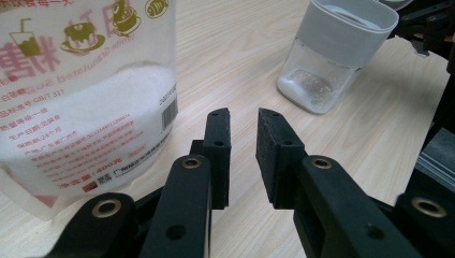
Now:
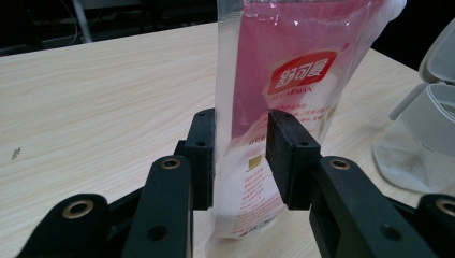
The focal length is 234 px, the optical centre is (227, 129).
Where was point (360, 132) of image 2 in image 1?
[268, 66]
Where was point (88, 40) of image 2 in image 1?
out of view
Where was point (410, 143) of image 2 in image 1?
[308, 62]
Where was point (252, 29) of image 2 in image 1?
out of view
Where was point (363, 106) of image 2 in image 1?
[275, 40]
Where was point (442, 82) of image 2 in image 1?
out of view
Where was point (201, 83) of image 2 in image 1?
hidden
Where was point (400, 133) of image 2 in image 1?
[298, 53]
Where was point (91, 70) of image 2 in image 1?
out of view
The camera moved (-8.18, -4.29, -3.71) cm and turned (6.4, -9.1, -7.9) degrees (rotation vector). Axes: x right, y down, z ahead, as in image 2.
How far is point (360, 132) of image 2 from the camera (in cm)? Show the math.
Same point in image 1: (268, 66)
Lens distortion: small
Corrected for the turn = (268, 66) rotated by (-6.4, 9.1, 7.9) degrees = (313, 100)
Shift in x = 313 - 360 = -47 px
Pixels from centre = 313 - 227 = 86 px
Depth = (focal length · move right - pixels from centre · move ahead) / shift = (234 · (-8.18) - 86 · (-3.71)) / (-47) = (-1914.12 - (-319.06)) / (-47) = -1595.06 / (-47) = 33.9 cm
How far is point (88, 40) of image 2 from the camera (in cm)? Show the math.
Same point in image 1: out of view, so can't triangulate
Depth by eye ≈ 143.3 cm
